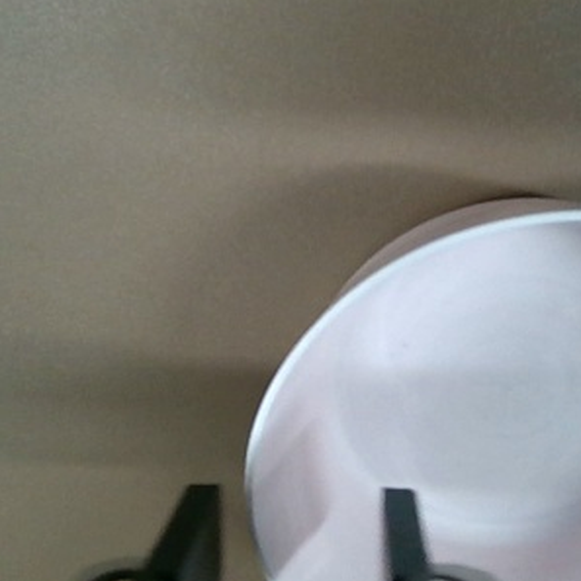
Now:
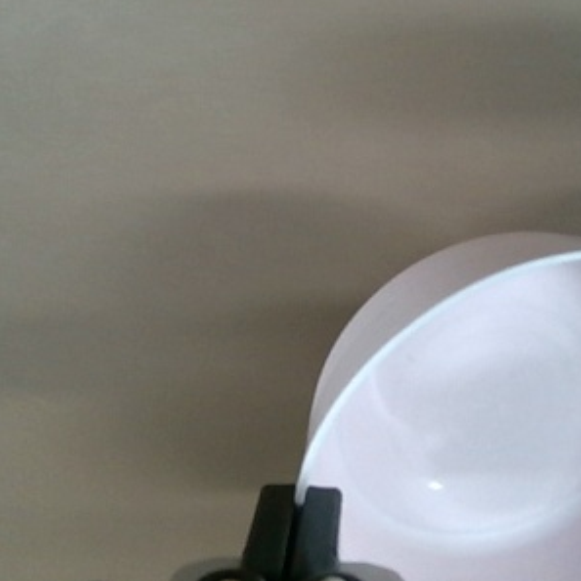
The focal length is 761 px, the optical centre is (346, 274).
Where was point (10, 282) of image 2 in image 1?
[183, 290]
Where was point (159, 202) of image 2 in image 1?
[425, 190]
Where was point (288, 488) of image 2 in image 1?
on the gripper
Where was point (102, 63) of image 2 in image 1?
out of view
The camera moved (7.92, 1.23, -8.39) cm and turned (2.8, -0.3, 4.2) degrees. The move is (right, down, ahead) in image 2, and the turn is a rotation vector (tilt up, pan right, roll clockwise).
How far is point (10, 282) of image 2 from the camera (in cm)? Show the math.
Same point in image 1: (183, 290)
Lens distortion: small
Corrected for the turn = (183, 290) rotated by (-2.8, 0.3, -4.2) degrees = (190, 339)
Disparity in x = 190 − 10 = 180 px
Pixels from centre = 190 − 346 = -156 px
Depth = (focal length × move right − pixels from centre × move ahead) ÷ disparity = (761 × 7.92 − (-156) × (-8.39)) ÷ 180 = (6027.12 − 1308.84) ÷ 180 = 4718.28 ÷ 180 = 26.2 cm
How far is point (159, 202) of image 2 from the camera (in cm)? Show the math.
Same point in image 1: (425, 190)
Lens distortion: small
Corrected for the turn = (425, 190) rotated by (-2.8, 0.3, -4.2) degrees = (424, 222)
Disparity in x = 424 − 159 = 265 px
Pixels from centre = 424 − 346 = 78 px
Depth = (focal length × move right − pixels from centre × move ahead) ÷ disparity = (761 × 7.92 − 78 × (-8.39)) ÷ 265 = (6027.12 − (-654.42)) ÷ 265 = 6681.54 ÷ 265 = 25.2 cm
